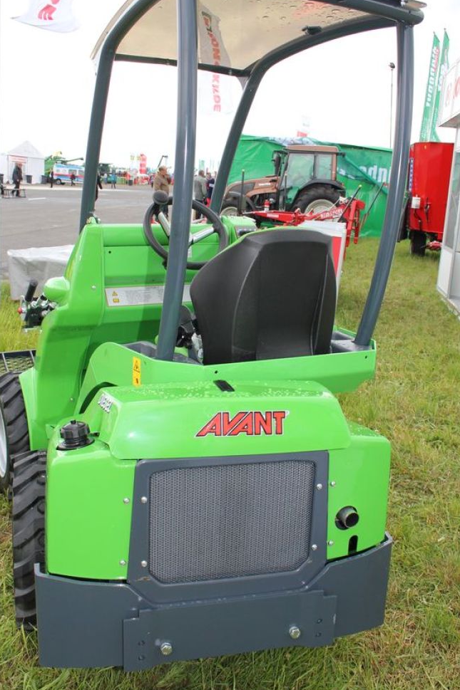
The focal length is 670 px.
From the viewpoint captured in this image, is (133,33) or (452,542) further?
(452,542)

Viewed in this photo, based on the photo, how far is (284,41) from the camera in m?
2.73

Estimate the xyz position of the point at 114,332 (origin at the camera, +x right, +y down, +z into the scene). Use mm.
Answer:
(-490, -52, 2842)

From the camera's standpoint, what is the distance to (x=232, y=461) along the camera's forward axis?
1783 mm

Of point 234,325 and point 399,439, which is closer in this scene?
point 234,325

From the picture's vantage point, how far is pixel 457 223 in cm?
946

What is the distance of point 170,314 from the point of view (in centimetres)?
187

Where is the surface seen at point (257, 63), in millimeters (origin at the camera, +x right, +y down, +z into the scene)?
(124, -1255, 2939)

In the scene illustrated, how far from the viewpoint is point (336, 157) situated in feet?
51.9

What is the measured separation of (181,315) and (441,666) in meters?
1.49

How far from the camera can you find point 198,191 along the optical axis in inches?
475

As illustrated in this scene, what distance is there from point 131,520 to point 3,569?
3.92 ft

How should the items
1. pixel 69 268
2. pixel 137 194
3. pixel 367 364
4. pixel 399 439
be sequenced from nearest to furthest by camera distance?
pixel 367 364
pixel 69 268
pixel 399 439
pixel 137 194

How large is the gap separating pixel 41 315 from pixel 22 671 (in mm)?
1487

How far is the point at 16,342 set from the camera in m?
5.42

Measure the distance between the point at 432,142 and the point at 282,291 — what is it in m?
13.0

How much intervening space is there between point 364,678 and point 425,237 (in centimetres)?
1352

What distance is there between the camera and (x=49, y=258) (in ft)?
22.4

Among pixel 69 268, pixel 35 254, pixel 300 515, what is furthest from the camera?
pixel 35 254

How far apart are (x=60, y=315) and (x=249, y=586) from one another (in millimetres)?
1306

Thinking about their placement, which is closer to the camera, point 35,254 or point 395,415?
point 395,415

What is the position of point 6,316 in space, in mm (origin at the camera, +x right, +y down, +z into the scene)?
(-2030, -259, 6058)

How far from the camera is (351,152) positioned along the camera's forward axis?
18929 millimetres
